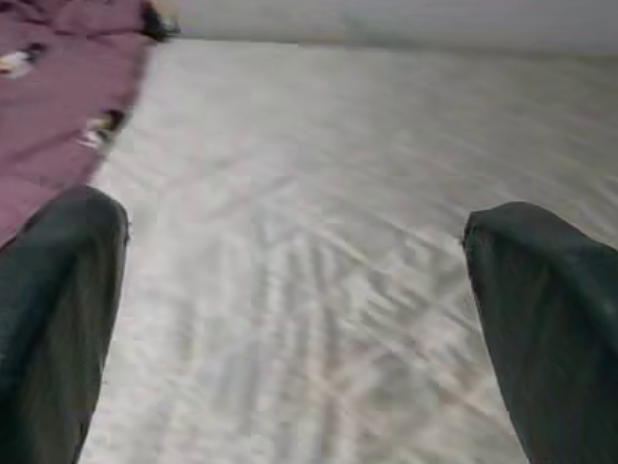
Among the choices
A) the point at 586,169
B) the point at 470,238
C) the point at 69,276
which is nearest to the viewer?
the point at 69,276

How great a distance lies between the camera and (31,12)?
122.2 cm

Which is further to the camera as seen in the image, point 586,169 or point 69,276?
point 586,169

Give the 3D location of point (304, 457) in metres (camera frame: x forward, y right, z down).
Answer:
(0.532, -0.005, 0.194)

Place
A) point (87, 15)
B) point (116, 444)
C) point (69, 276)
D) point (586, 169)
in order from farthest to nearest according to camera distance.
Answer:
point (87, 15) > point (586, 169) > point (116, 444) > point (69, 276)

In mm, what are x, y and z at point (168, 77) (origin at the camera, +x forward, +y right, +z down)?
(1167, -284, -312)

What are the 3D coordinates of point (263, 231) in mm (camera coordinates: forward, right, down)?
(784, -60, -1)

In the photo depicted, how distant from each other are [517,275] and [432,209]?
785mm

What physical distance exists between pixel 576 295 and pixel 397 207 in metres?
0.784

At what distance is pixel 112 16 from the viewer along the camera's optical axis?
48.17 inches

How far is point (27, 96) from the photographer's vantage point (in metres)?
0.978

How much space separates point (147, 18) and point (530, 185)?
853mm

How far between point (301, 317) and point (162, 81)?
0.680 metres

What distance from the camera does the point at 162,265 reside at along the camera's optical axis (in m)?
0.714

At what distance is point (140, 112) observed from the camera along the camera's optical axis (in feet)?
3.381

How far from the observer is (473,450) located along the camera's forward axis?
55.6 cm

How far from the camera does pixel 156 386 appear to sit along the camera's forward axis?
1.878 ft

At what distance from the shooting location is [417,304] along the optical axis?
2.294 ft

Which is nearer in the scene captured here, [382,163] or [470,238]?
[470,238]

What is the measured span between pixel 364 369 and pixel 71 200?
558 millimetres

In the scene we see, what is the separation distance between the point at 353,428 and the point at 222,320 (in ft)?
0.591

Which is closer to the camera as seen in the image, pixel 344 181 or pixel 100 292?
pixel 100 292

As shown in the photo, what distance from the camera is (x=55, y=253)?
70 millimetres
